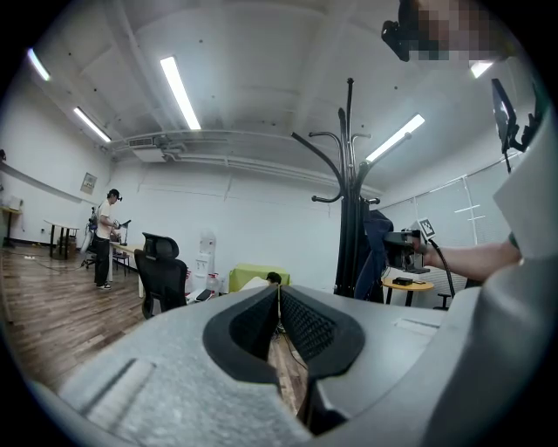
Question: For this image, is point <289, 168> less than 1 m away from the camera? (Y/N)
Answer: N

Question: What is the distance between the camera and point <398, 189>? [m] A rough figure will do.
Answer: about 2.5 m

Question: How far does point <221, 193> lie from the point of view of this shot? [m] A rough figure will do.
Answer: about 2.9 m

